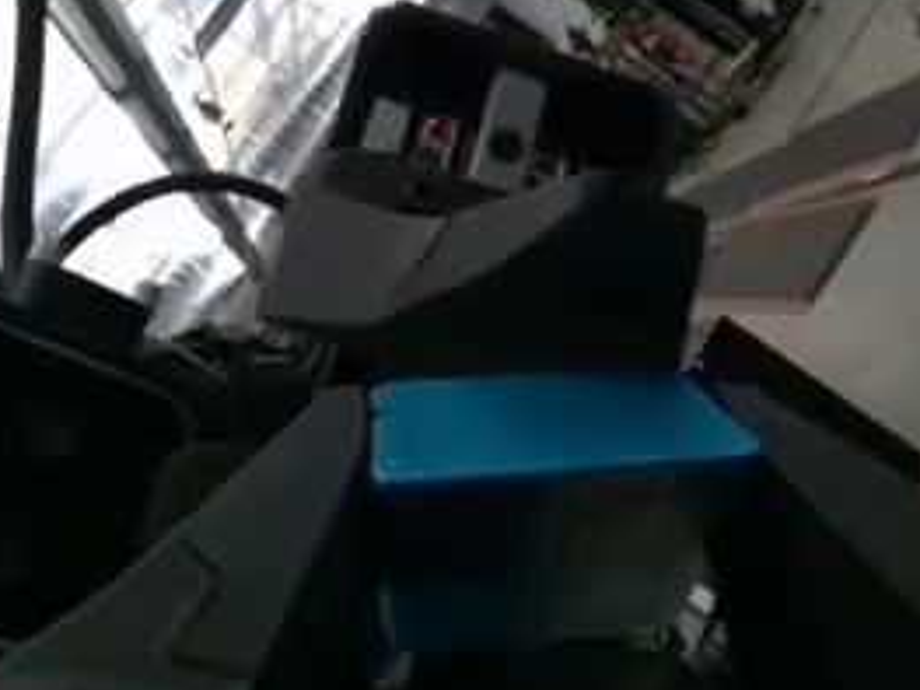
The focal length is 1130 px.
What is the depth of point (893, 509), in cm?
7.6
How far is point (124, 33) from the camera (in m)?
3.651
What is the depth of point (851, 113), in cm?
423.1
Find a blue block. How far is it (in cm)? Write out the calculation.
Position in the image: (557, 478)
Edge pixels: (379, 513), (715, 513)
Size in pixels = 715 - 379 = 336 px
Physical size ~ 2.7 cm
Depth = focal length * physical size / size in pixels = 1130 * 2.7 / 336 = 9.1 cm
